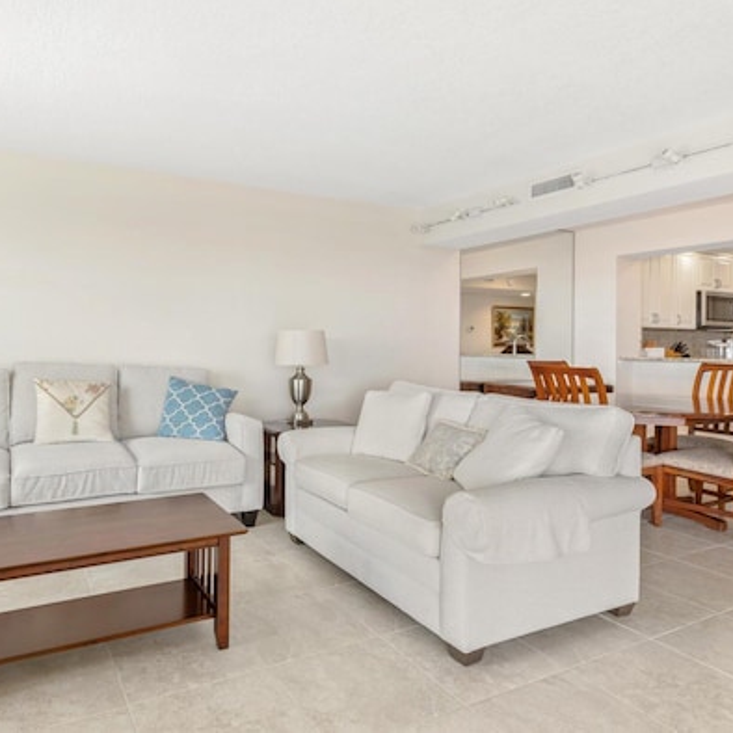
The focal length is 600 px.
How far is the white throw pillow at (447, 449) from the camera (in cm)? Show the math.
Endpoints: (462, 424), (429, 475)
Actual size ≈ 30.4 cm
Size in pixels = √((462 - 429)² + (475 - 424)²) = 61 px
Depth = focal length · actual size / size in pixels = 600 · 30.4 / 61 = 299.0 cm
